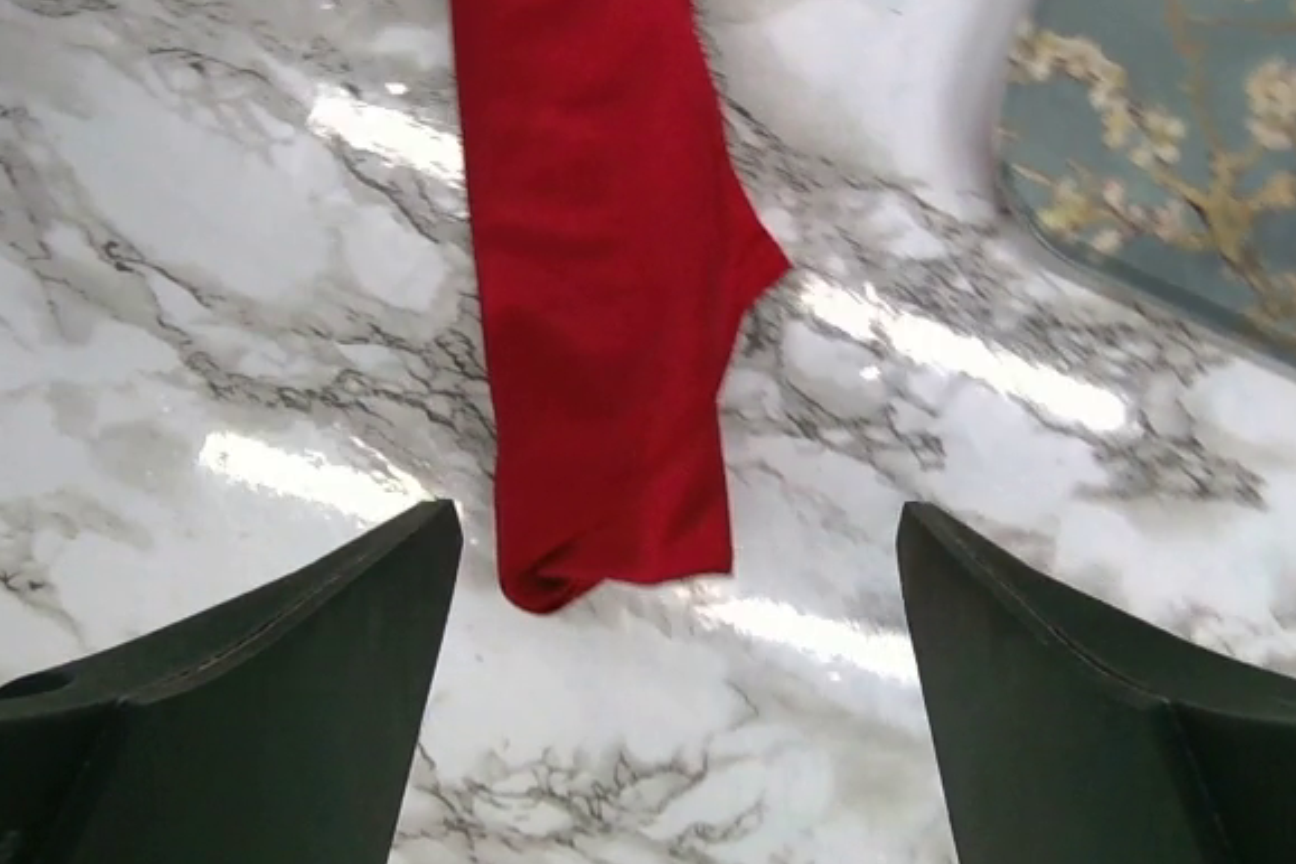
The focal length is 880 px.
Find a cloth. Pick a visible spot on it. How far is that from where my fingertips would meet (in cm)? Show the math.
Where the fingertips would meet: at (675, 524), depth ≈ 14.9 cm
Cloth: at (625, 256), depth ≈ 23.3 cm
Forward = object depth - fingertip depth = 23.3 - 14.9 = 8.4 cm
Right of the fingertips ≈ -1.7 cm
Down from the fingertips ≈ -6.0 cm
Total distance = √(forward² + right² + down²) = √(8.4² + (-1.7)² + (-6.0)²) = 10.5 cm
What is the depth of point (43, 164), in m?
0.24
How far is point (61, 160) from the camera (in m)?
0.24
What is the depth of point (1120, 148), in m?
0.27
